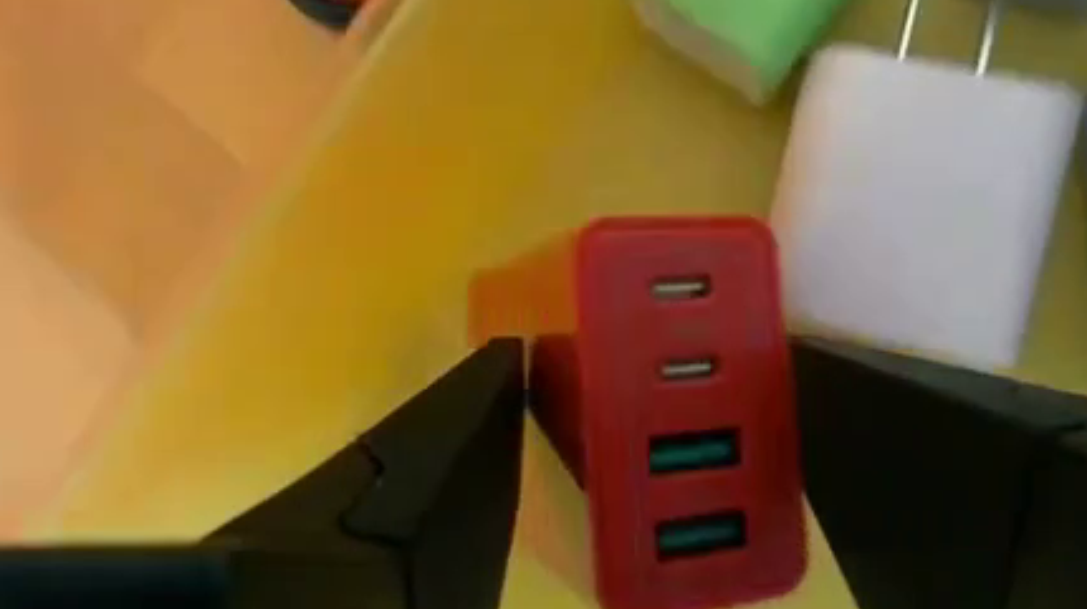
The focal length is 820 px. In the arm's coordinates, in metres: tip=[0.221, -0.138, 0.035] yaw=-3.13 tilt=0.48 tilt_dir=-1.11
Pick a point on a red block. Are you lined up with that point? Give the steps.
Red block: pixel (643, 301)
Going straight down, the gripper lands at: (664, 375)
Gap right in the image ≈ 0.000 m
Gap up in the image ≈ 0.010 m
Image right, in the arm's axes = (cos(yaw), sin(yaw)) = (cos(-3.13), sin(-3.13)) = (-1.000, -0.012)
Image up, in the arm's axes = (-sin(yaw), cos(yaw)) = (0.012, -1.000)
Move = gap right · image right + gap up · image up = 0.000 · (-1.000, -0.012) + 0.010 · (0.012, -1.000) = (0.000, -0.010) m
New position = tip + move = (0.221, -0.138) + (0.000, -0.010) = (0.221, -0.148) m
Distance to move = √(0.000² + (-0.010)²) = 0.010 m
Lined up (within 0.02 m)? 0.010 < 0.02, so yes
